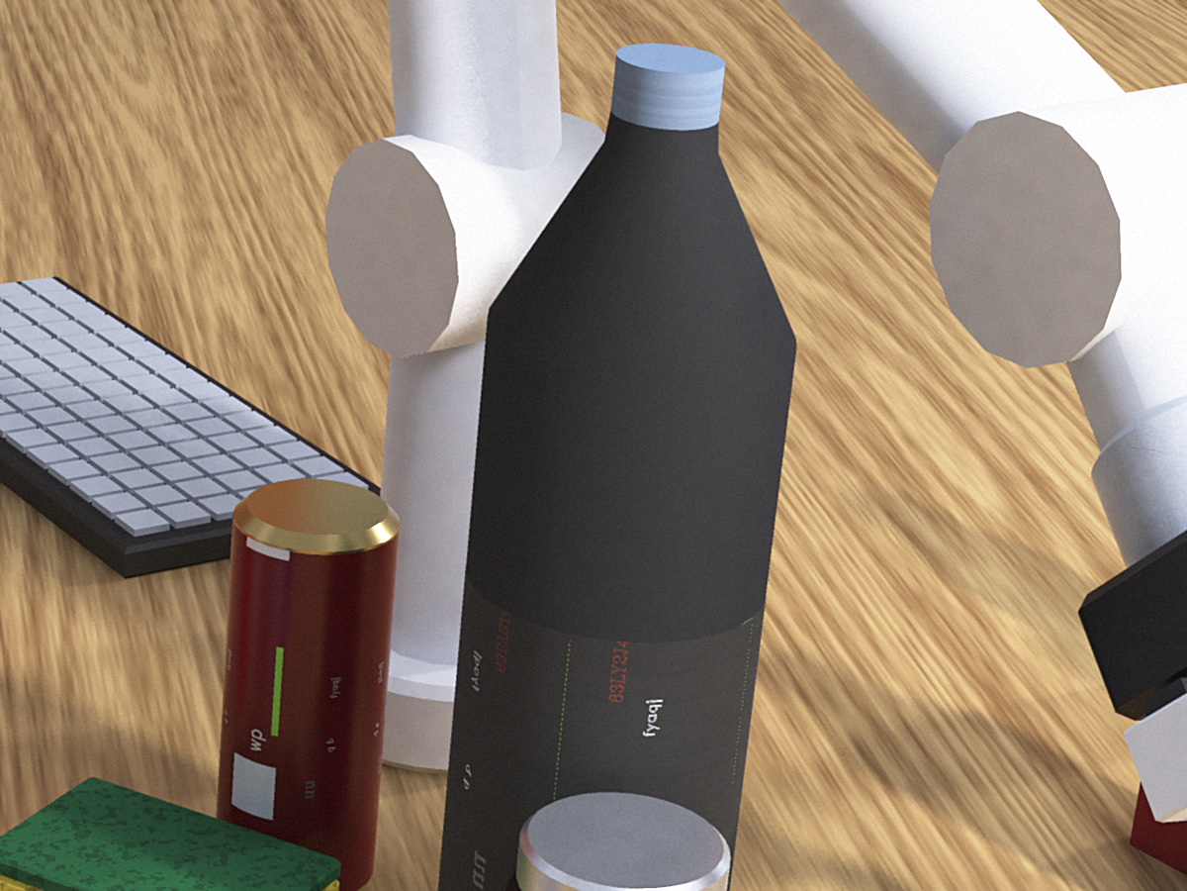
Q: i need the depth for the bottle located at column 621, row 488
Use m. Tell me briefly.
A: Maybe 0.87 m.
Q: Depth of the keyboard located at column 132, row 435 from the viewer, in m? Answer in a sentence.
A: Its depth is about 1.36 m.
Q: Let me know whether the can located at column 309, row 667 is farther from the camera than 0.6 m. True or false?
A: true
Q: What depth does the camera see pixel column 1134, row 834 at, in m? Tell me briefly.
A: Depth: 1.13 m.
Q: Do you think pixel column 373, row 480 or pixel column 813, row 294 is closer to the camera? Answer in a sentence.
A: That would be pixel column 373, row 480.
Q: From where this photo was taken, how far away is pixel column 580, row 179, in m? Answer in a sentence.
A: The depth is 0.88 m.
